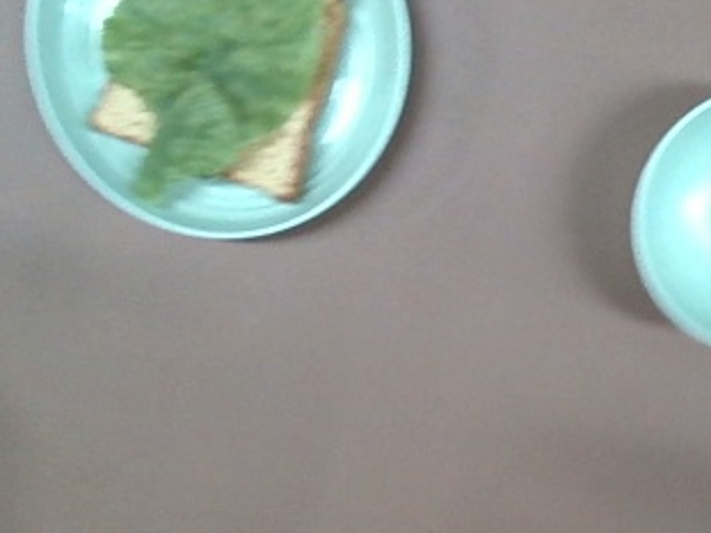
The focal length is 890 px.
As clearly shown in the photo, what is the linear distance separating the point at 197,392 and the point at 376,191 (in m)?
0.16

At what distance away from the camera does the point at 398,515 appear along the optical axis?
52.2 cm

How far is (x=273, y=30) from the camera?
0.48 meters

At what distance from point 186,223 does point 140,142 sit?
4.8 cm

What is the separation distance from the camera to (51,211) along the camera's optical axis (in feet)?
1.77

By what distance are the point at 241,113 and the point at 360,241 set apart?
3.67 inches

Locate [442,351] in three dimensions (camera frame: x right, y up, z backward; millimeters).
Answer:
(51, -49, -509)

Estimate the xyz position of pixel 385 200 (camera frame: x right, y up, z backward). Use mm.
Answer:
(18, 37, -507)

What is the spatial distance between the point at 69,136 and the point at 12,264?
0.09 metres

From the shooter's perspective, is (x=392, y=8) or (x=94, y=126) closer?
(x=392, y=8)

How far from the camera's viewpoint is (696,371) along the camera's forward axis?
0.48 metres

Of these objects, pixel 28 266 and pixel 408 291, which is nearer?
pixel 408 291

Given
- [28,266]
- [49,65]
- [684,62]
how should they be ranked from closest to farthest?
[684,62], [49,65], [28,266]

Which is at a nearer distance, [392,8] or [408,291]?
[392,8]

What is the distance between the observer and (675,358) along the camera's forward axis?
0.48m

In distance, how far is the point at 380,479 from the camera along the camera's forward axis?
52.2cm

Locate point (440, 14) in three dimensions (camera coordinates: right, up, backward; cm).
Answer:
(4.8, 13.6, -49.2)

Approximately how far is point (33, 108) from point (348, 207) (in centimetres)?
18.3

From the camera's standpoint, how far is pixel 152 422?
0.54 meters

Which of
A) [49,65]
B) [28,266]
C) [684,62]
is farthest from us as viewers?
[28,266]

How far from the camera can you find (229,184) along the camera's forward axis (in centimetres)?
51.6

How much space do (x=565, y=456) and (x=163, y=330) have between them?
245 mm

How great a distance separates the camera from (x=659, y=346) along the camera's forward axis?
487 mm
